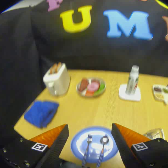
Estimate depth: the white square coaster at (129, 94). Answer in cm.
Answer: 53.6 centimeters.
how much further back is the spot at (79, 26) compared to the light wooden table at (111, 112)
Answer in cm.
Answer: 15.8 centimeters.
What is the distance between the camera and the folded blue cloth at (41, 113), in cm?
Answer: 45.4 centimeters.
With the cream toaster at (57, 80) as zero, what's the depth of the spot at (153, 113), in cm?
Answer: -19.6 centimeters.
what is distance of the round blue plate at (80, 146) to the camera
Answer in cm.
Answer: 30.6 centimeters.
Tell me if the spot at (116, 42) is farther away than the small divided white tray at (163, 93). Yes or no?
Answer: Yes.
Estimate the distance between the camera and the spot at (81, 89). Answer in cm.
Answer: 64.1 centimeters.
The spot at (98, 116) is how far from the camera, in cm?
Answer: 47.2 centimeters.
